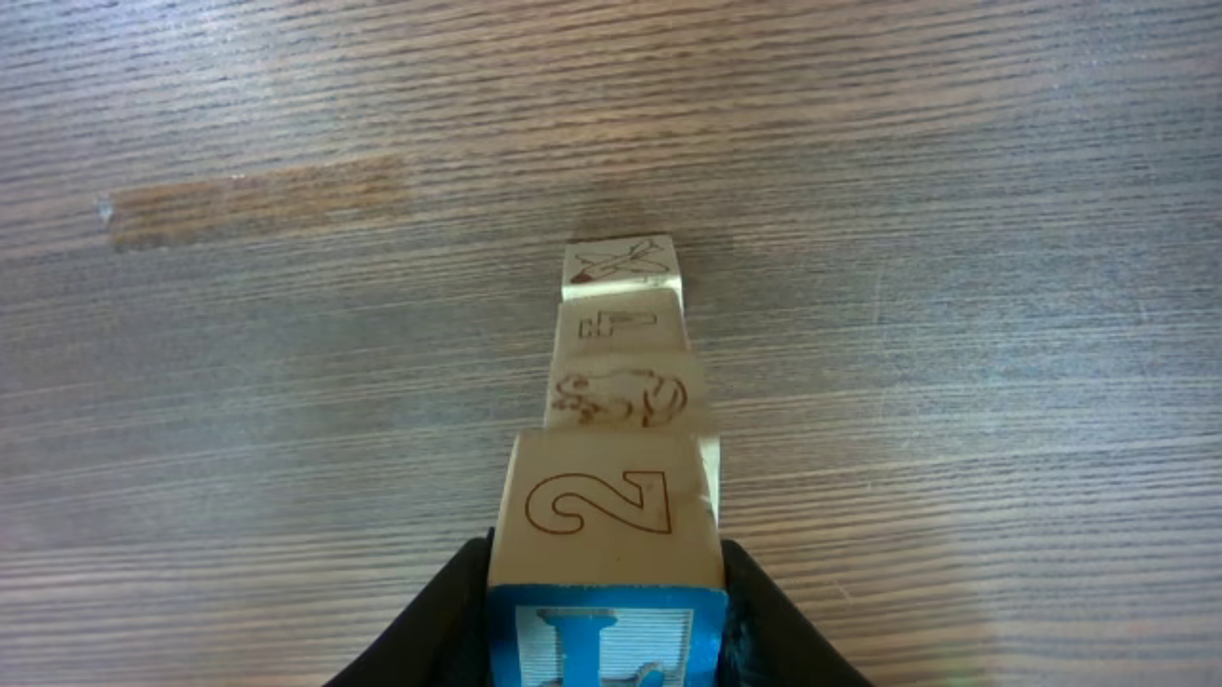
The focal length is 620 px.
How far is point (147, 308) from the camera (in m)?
0.192
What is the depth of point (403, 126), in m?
0.164
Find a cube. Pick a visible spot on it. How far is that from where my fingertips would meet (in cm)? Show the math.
Where the fingertips would meet: at (603, 569), depth ≈ 9.5 cm
Cube: at (604, 569), depth ≈ 7.6 cm
Ahead = object depth − fingertip depth = 7.6 − 9.5 = -1.9 cm
Right of the fingertips ≈ 0.0 cm
Down from the fingertips ≈ -0.7 cm
Straight-line distance = √(ahead² + right² + down²) = √((-1.9)² + 0.0² + (-0.7)²) = 2.0 cm
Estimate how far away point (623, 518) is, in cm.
8.3
